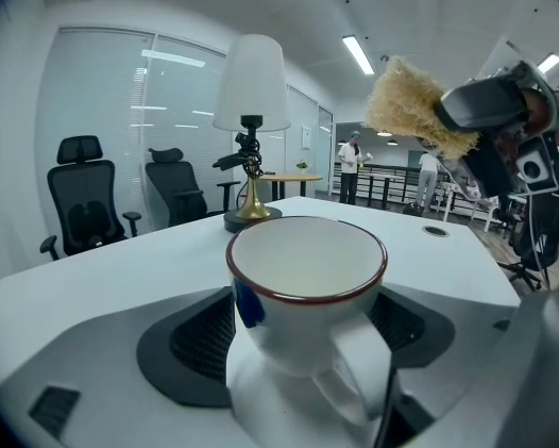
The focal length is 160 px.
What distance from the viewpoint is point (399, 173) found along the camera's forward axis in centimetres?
353.9

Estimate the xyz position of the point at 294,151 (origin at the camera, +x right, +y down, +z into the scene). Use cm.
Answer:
(28.5, -144.4, 298.6)

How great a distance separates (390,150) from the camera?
401.6cm

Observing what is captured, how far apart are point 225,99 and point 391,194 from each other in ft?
15.315

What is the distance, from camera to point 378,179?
3.489m

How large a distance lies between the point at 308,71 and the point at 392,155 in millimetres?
3549

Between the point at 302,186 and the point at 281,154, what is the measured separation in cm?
96.2

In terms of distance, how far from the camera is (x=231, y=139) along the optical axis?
6.372ft

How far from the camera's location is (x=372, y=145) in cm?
435.3

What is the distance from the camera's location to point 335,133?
12.874ft

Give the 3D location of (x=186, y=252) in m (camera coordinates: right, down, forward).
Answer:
(-0.151, 0.048, 0.248)

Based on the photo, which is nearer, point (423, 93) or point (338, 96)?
point (423, 93)

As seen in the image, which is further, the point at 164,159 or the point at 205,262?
the point at 164,159

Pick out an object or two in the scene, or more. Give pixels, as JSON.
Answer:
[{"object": "white cup", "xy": [306, 263]}]

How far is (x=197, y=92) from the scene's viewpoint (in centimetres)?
143.3

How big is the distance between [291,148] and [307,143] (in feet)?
1.939

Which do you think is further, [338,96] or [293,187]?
[338,96]

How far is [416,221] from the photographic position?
336 mm
